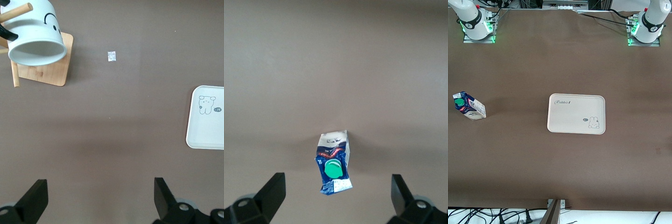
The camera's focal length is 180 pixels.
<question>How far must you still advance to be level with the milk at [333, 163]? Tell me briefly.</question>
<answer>16.8 centimeters along the approach axis.</answer>
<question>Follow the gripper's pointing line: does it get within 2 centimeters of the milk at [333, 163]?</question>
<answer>no</answer>
